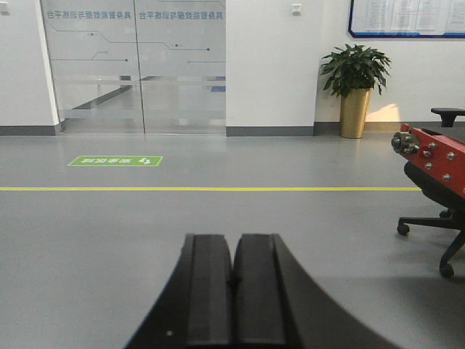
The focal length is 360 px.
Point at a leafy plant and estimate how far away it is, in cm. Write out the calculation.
Position in the image: (354, 67)
Endpoints: (322, 70), (386, 70)
Size in pixels = 386 - 322 = 64 px
Actual size ≈ 64.0 cm
Distance = focal length × actual size / size in pixels = 360 × 64.0 / 64 = 360.0 cm
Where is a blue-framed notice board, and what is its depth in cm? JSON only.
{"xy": [375, 18], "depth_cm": 372.5}
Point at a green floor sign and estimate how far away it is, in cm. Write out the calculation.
Position in the image: (84, 160)
Endpoints: (73, 161), (160, 161)
Size in pixels = 160 - 73 = 87 px
Actual size ≈ 75.2 cm
Distance = focal length × actual size / size in pixels = 360 × 75.2 / 87 = 311.2 cm
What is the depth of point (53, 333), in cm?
128.9
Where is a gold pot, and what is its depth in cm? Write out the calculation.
Position in the image: (354, 105)
Endpoints: (347, 138), (357, 88)
Size in pixels = √((357 - 347)² + (138 - 88)²) = 51 px
Actual size ≈ 52.4 cm
Distance = focal length × actual size / size in pixels = 360 × 52.4 / 51 = 369.9 cm
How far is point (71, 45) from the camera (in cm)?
365.6
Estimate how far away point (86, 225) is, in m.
2.033
